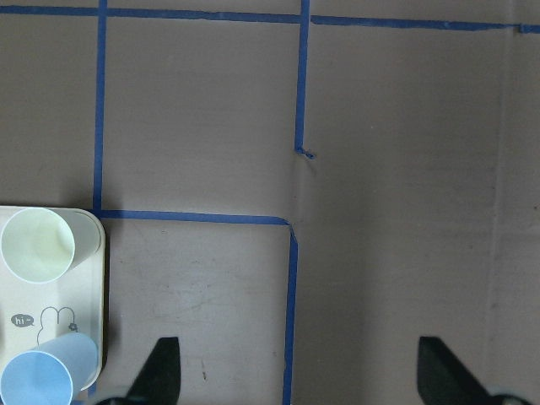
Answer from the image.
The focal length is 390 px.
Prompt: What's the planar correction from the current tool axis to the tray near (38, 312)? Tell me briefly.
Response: Go 30.3 centimetres to the left and 11.2 centimetres down.

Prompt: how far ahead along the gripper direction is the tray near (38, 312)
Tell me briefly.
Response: Estimated 30.8 centimetres.

